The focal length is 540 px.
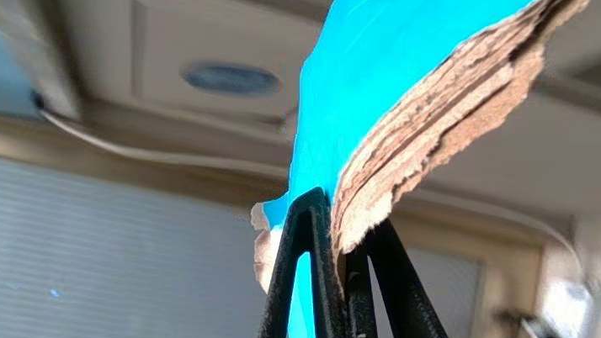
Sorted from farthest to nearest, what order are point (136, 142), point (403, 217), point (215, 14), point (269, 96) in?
point (403, 217) → point (136, 142) → point (269, 96) → point (215, 14)

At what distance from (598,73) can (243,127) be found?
0.420m

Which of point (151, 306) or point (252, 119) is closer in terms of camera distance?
point (252, 119)

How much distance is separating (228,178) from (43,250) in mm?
314

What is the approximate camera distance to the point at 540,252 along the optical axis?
1.021m

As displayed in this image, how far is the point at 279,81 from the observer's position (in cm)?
54.2

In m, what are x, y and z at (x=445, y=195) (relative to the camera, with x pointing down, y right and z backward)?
(0.042, 0.225, -0.850)

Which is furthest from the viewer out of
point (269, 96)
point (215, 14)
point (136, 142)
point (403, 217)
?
point (403, 217)

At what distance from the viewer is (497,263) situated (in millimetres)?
999

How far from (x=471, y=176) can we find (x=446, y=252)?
280mm

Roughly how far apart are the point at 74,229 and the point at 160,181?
15.5cm

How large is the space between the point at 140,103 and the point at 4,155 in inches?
10.79

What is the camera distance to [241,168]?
0.841m

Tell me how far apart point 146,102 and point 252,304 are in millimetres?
392

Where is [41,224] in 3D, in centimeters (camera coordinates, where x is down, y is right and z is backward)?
(8.8, -40.7, -83.8)

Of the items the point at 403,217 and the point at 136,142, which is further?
the point at 403,217

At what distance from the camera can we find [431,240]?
3.126 ft

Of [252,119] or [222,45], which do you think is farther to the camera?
[252,119]

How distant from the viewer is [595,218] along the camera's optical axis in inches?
32.51

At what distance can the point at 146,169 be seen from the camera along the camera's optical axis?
870 mm

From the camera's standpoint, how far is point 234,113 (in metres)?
0.674

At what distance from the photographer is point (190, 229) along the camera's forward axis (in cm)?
88.8

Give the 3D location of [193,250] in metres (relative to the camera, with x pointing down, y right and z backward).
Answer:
(0.135, -0.178, -0.891)
